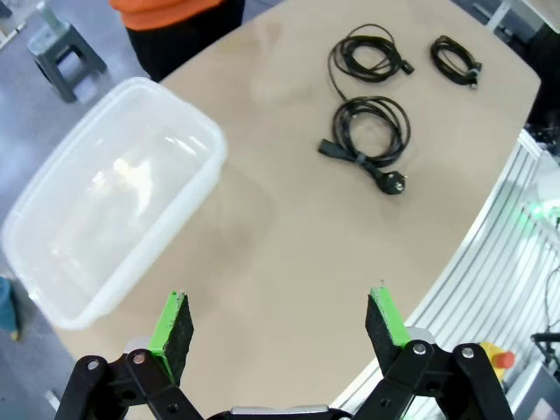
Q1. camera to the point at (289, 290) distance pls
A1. Estimated at 45.2 cm.

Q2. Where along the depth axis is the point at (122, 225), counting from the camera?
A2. Its depth is about 46.0 cm.

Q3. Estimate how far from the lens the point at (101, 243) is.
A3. About 44.9 cm.

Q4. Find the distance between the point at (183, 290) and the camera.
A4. Looks like 44.6 cm.

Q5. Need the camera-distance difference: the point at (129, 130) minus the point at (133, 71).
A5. -113.6 cm, approximately.

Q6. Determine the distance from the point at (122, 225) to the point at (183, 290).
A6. 14.2 cm

